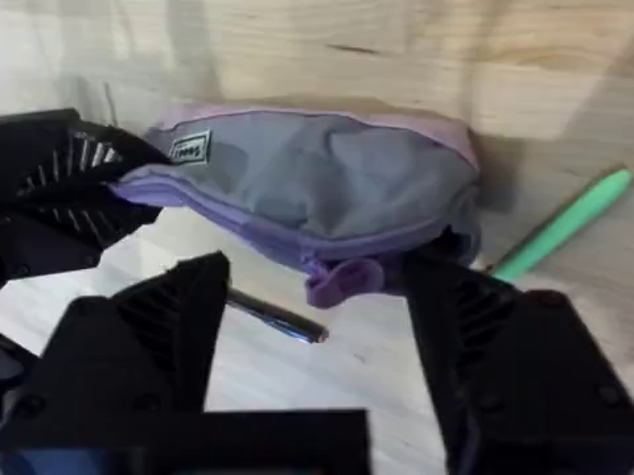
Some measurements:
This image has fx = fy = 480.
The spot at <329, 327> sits 356 millimetres from the camera.
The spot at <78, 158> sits 259 millimetres from the camera.
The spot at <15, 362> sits 2368 millimetres from the camera.
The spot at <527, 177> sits 242 millimetres from the camera.
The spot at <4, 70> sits 439 millimetres from the camera.
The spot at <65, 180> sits 261 millimetres from the camera.
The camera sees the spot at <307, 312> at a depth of 363 millimetres.
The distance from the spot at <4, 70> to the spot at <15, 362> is 2397 millimetres.
